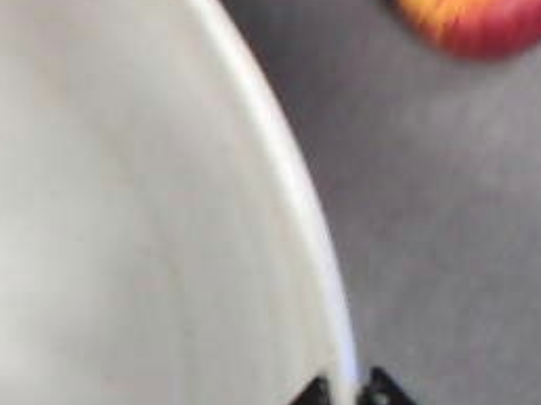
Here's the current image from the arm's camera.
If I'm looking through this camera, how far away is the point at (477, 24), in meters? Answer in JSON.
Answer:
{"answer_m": 0.366}
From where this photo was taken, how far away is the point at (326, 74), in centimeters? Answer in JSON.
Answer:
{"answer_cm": 40.7}
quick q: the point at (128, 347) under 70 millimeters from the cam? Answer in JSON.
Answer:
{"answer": false}
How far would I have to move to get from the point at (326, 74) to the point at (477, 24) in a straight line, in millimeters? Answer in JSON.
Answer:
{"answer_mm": 71}
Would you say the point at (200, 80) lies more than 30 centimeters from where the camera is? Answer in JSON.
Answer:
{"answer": false}
